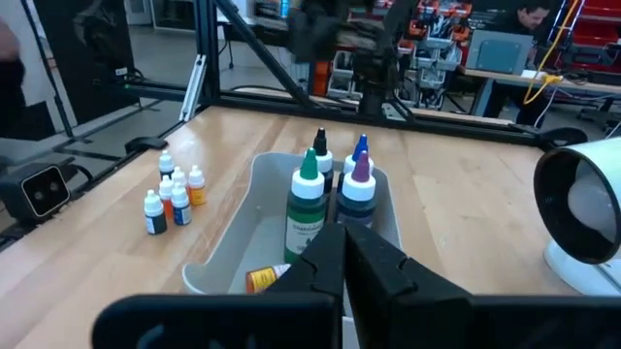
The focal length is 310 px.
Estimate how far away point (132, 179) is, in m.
0.416
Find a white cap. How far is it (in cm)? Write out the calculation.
Position in the image: (153, 206)
Endpoints: (152, 190), (154, 216)
Size in the image = sqrt((154 - 152)^2 + (216 - 190)^2) = 26 px
Physical size ≈ 2.7 cm
Distance = focal length * physical size / size in the image = 310 * 2.7 / 26 = 32.2 cm
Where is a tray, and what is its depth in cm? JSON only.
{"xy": [248, 250], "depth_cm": 31.7}
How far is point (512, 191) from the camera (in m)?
0.482
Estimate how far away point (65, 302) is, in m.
0.250
